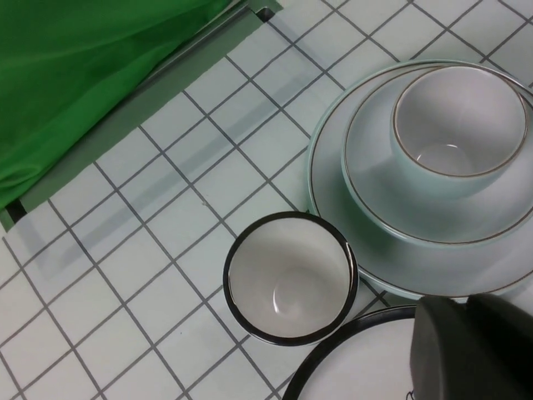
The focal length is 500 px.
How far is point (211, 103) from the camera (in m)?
0.414
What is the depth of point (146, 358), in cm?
35.5
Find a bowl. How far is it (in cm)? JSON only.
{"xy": [459, 114], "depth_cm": 31.8}
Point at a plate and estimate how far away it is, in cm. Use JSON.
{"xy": [417, 271], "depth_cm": 33.2}
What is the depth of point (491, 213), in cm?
32.2
